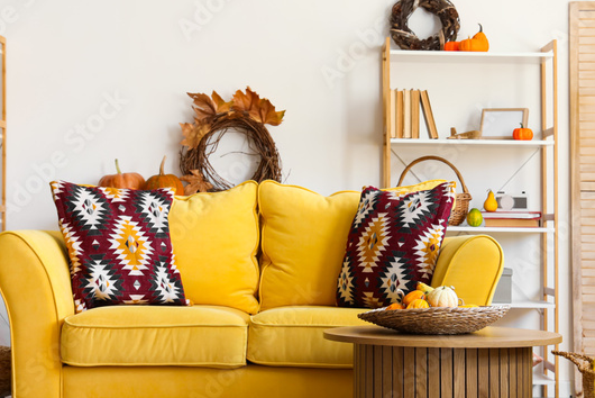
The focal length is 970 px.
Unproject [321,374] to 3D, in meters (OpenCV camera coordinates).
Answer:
(0.08, 0.61, 3.34)

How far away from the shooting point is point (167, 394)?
3340 millimetres

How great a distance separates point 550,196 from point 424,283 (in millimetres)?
1508

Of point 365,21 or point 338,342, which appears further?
point 365,21

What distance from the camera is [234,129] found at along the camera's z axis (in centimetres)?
476

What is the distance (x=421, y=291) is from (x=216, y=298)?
116cm

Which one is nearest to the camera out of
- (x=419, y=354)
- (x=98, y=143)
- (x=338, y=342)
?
(x=419, y=354)

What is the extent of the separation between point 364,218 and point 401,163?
1.10 metres

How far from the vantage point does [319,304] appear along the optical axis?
12.8 ft

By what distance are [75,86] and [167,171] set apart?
0.62 metres

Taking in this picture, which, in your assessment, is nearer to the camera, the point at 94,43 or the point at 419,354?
the point at 419,354

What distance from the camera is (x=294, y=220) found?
3.97 m

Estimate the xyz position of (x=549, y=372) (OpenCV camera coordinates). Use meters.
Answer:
(1.24, 0.86, 4.77)

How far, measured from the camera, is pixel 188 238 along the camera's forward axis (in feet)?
12.9

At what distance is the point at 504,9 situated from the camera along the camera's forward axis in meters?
4.85

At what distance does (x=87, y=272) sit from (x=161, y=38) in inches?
64.1

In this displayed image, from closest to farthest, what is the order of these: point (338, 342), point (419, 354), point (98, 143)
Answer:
1. point (419, 354)
2. point (338, 342)
3. point (98, 143)

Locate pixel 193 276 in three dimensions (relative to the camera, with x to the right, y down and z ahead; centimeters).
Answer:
(-42, 31, 390)

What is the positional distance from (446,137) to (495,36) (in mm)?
573

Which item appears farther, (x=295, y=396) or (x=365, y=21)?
(x=365, y=21)

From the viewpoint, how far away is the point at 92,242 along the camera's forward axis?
359 centimetres

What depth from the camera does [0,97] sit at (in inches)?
190

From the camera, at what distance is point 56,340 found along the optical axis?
3.34 meters
